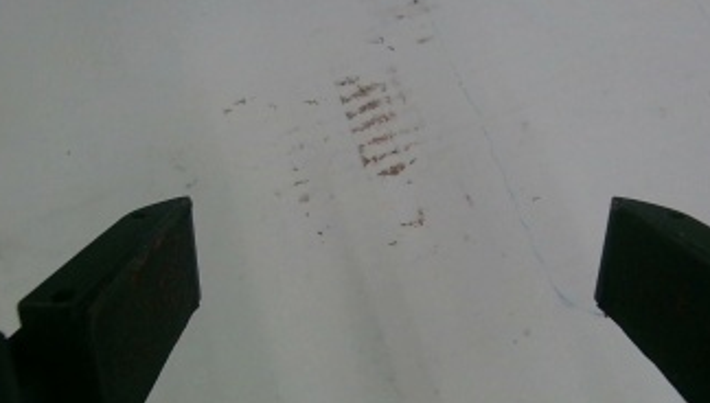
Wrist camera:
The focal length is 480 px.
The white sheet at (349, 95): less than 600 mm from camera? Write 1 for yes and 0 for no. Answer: 1
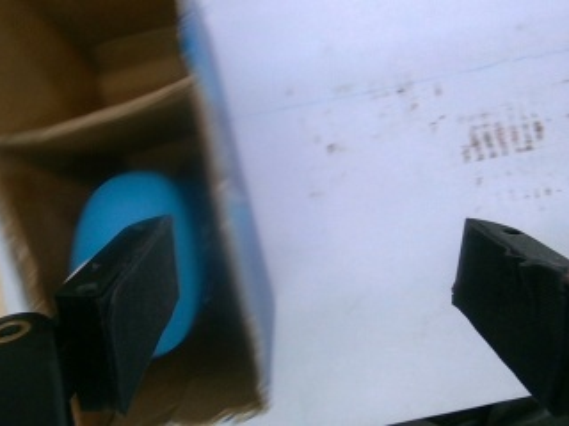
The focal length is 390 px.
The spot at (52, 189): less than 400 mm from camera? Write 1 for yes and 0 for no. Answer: 1
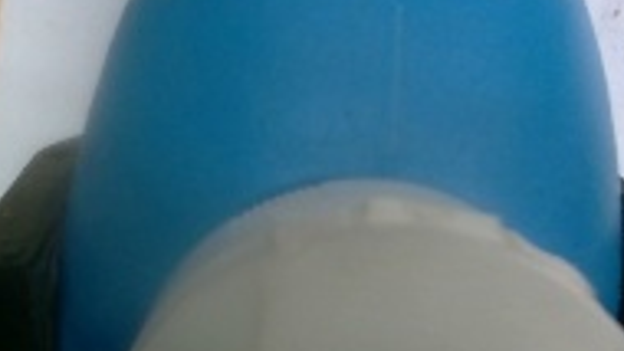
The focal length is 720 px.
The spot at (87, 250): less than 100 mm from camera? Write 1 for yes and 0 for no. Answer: 1
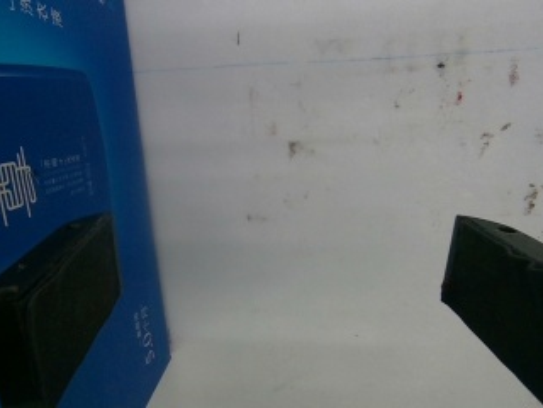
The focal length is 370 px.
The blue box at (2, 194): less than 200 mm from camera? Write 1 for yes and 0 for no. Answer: 1
